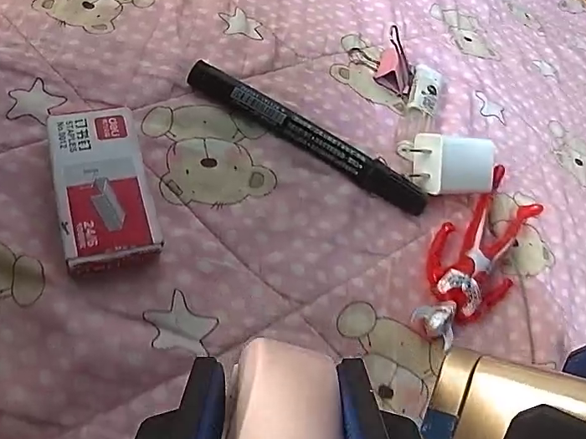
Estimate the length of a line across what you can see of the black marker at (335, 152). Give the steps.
True size ~ 13.4 cm
Opposite edges: (191, 68), (424, 205)
Apparent size = sqrt((424 - 191)**2 + (205 - 68)**2) = 270 px
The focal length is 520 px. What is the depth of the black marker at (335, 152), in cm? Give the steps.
Distance from the camera = focal length * true size / apparent size = 520 * 13.4 / 270 = 25.8 cm
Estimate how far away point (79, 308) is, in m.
0.180
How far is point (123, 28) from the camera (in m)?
0.256
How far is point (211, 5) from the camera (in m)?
0.285
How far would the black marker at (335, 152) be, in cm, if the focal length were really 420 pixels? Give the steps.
Distance from the camera = focal length * true size / apparent size = 420 * 13.4 / 270 = 20.8 cm
